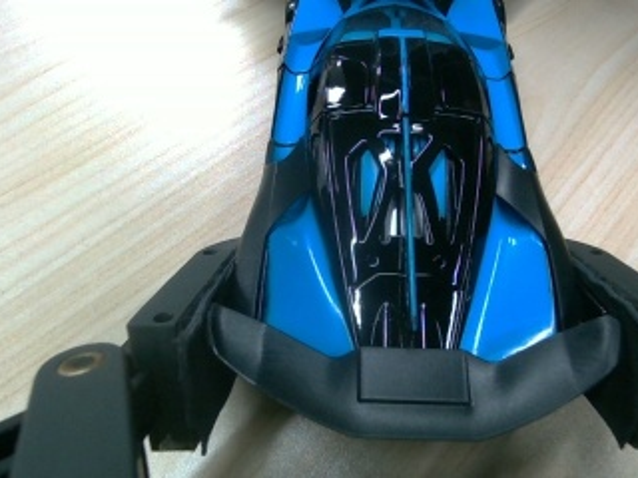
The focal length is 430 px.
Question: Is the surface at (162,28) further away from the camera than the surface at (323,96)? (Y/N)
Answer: Y

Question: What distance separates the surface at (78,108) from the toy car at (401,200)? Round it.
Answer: 5 in

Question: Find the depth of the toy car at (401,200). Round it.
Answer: 3 in

